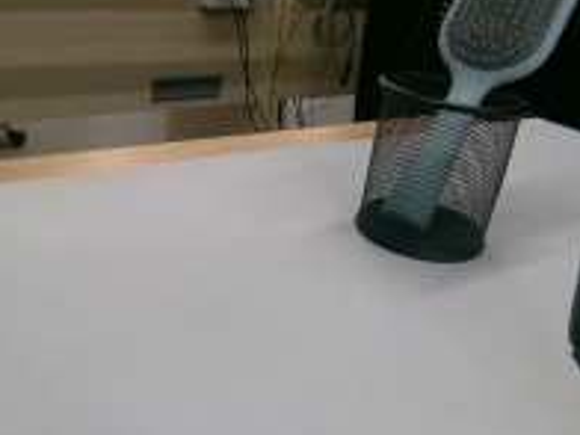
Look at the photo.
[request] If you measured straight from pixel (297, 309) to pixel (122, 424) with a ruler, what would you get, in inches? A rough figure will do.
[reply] 5 in.
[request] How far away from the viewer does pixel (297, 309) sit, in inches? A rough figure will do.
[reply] 13 in.
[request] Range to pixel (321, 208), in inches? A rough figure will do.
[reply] 18 in.
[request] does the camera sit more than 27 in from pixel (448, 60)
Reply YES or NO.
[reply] NO.
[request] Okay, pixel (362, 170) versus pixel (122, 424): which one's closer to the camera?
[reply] Pixel (122, 424).
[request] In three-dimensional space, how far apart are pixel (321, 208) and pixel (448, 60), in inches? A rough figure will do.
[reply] 5 in.
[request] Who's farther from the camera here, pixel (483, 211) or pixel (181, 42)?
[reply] Pixel (181, 42).
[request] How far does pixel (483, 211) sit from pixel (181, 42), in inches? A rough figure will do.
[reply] 52 in.
